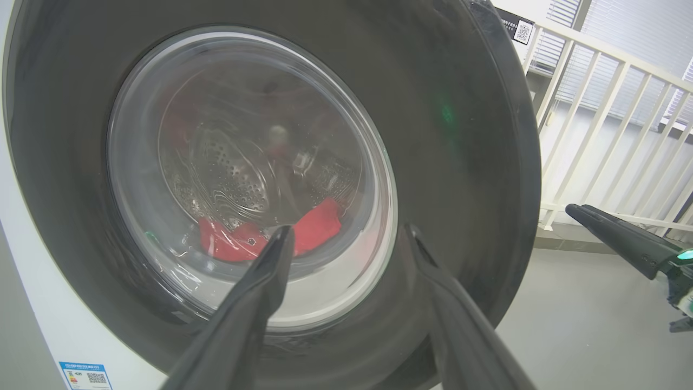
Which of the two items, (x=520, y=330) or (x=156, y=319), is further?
(x=520, y=330)

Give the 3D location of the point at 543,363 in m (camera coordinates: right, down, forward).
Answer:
(0.538, 0.476, 0.687)

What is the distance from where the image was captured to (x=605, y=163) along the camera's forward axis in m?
1.322

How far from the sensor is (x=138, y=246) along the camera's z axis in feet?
1.020

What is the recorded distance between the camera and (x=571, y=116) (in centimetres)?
120.8

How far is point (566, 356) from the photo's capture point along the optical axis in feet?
2.364

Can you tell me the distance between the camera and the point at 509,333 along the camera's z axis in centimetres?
77.0

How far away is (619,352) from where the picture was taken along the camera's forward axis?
2.485 feet

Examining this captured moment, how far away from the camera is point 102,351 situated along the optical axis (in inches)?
14.23

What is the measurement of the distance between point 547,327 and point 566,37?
3.653 feet

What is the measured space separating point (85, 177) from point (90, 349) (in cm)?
28.4

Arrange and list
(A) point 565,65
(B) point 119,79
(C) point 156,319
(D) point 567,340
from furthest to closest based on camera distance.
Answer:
(A) point 565,65, (D) point 567,340, (C) point 156,319, (B) point 119,79

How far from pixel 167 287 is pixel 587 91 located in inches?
65.69

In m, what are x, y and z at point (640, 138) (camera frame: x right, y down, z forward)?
(1.513, -0.253, 1.270)

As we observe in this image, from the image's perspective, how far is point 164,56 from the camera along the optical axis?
0.736 feet

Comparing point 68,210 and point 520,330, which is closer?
point 68,210

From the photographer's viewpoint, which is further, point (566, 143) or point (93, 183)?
point (566, 143)

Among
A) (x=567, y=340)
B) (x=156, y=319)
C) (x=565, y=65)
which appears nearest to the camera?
(x=156, y=319)

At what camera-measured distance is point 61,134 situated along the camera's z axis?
23.4 centimetres

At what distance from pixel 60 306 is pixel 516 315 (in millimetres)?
1113

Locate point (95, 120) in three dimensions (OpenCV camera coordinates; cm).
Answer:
(-23.6, -6.4, 23.8)

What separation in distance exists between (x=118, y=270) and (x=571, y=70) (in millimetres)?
1623

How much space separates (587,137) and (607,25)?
0.500 meters
